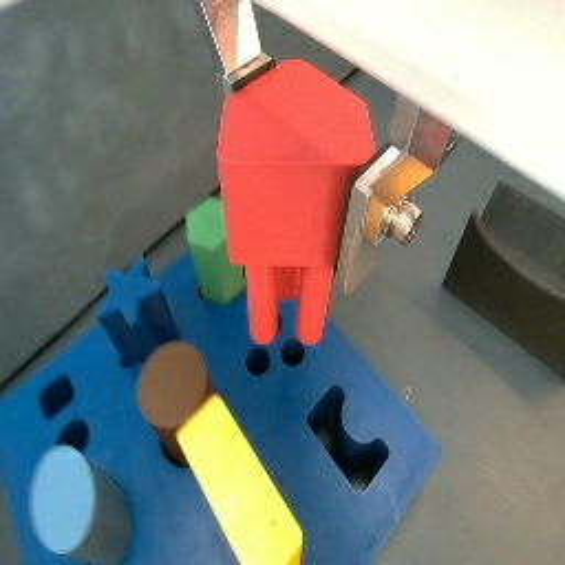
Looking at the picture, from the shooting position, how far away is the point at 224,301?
0.924 ft

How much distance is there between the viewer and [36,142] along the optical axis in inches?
12.62

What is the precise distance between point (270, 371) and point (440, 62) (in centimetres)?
20.9

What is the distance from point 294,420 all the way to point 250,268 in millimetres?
113

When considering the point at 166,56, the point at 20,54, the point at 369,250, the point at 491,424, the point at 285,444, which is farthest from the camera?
the point at 166,56

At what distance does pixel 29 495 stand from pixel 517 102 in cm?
28.7

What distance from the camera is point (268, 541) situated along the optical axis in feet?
0.379

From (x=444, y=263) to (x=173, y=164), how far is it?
30.5 cm

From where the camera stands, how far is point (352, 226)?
0.116 meters

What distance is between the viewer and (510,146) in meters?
0.062

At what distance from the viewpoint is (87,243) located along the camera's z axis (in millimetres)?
344

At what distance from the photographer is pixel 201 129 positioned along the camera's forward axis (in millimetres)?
405

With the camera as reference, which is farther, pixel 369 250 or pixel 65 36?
pixel 65 36

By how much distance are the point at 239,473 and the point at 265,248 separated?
0.065m

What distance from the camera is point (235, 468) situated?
0.127 meters

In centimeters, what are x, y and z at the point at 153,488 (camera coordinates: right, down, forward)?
(-7.8, 9.8, 22.0)

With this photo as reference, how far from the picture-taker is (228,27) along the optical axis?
13.2cm

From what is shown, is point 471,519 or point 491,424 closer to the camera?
point 471,519

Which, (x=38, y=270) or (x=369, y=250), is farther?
(x=38, y=270)

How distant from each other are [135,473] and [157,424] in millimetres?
58

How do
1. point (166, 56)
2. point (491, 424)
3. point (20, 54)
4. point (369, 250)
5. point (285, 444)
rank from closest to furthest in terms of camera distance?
point (369, 250) < point (285, 444) < point (491, 424) < point (20, 54) < point (166, 56)

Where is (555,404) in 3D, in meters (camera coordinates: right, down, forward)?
(0.232, 0.075, 0.284)

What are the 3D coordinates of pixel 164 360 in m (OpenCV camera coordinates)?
(-0.067, 0.034, 0.206)
